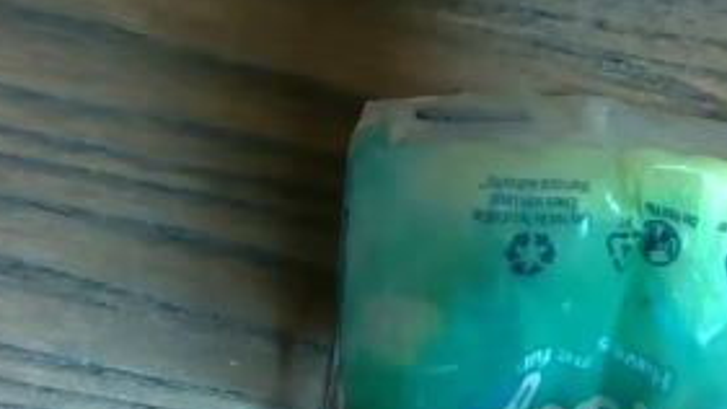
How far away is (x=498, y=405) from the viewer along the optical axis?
0.268 feet

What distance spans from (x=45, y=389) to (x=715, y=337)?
8.0 centimetres

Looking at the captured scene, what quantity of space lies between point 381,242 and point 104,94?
40 millimetres

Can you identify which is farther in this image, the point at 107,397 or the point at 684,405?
the point at 107,397

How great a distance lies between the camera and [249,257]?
104 millimetres

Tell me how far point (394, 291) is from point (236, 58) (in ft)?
0.115

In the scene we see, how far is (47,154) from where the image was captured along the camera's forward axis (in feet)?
0.329

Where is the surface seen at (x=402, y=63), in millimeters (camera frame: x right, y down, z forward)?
(5, -16, 97)

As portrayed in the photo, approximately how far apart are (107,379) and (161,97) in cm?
3.7

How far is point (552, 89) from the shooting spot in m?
0.098

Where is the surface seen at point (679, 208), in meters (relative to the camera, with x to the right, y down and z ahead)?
(0.031, 0.000, 0.079)

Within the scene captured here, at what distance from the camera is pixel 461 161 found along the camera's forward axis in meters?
0.077

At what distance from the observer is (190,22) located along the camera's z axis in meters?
0.096

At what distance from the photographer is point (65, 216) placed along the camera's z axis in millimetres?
102

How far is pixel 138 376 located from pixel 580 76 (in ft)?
0.217

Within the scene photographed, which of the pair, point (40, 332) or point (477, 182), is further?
point (40, 332)

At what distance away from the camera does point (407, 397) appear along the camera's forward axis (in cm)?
8.1

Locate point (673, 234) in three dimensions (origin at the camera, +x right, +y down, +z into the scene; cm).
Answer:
(3.0, 0.3, 8.0)

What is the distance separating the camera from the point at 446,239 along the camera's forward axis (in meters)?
0.078
